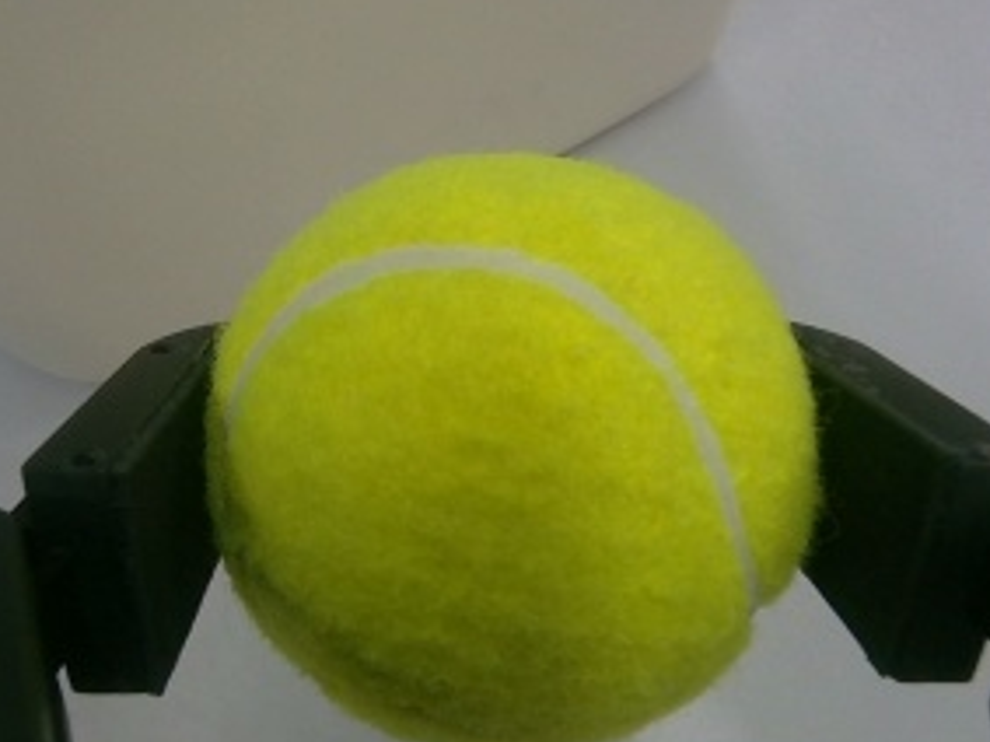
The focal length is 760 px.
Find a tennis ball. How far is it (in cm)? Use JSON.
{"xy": [515, 449], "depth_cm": 6.8}
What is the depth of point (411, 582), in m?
0.071
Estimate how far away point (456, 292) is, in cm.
6.9
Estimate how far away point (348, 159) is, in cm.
18.3
